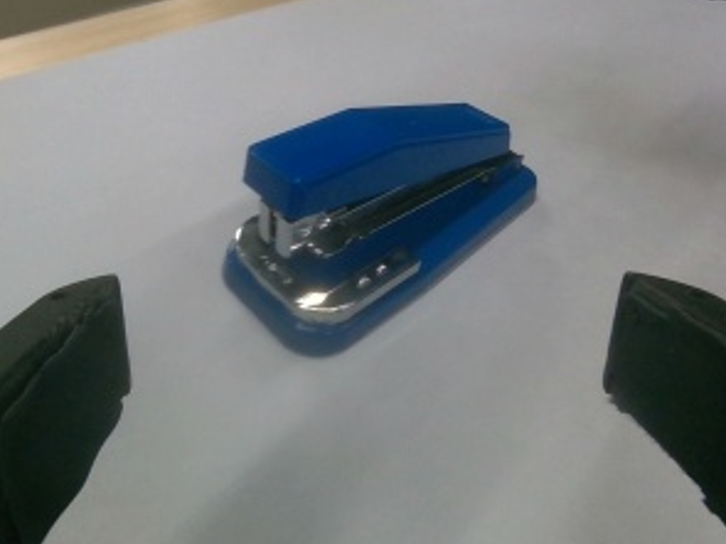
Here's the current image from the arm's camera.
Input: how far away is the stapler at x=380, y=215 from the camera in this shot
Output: Around 183 mm.
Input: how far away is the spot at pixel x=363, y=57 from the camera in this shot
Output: Around 317 mm.
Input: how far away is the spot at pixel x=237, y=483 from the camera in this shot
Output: Around 141 mm.
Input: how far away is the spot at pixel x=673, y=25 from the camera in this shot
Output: Around 393 mm.
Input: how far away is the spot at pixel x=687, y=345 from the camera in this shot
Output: Around 80 mm.
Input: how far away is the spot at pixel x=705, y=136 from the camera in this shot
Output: Around 292 mm.
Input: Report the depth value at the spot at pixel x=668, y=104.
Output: Around 312 mm.
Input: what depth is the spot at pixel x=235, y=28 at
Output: Around 329 mm.
